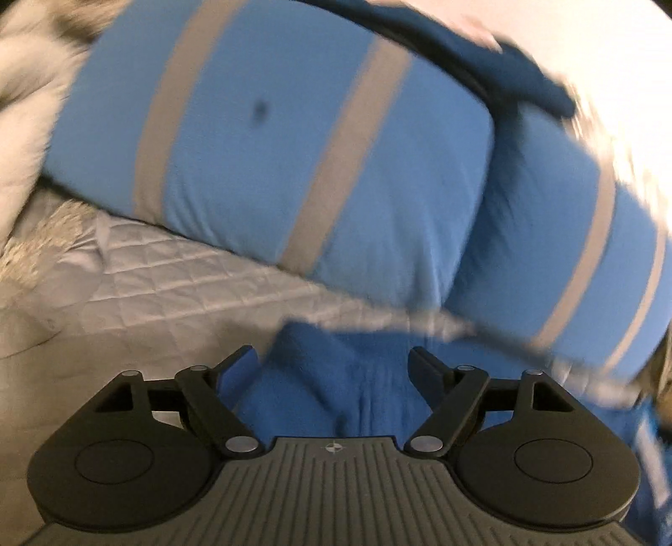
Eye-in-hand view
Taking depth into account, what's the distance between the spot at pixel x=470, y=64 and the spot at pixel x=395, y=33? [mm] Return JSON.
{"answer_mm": 108}

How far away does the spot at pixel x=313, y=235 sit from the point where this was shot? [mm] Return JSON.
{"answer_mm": 362}

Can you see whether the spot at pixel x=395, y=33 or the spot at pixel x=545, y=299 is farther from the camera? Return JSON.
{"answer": "spot at pixel x=545, y=299"}

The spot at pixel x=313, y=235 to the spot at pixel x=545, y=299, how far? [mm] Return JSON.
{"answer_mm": 357}

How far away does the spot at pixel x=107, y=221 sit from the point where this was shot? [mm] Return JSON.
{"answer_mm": 322}

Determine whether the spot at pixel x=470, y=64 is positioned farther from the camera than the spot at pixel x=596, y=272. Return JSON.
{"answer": false}

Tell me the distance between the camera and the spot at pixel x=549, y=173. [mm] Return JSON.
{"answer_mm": 346}

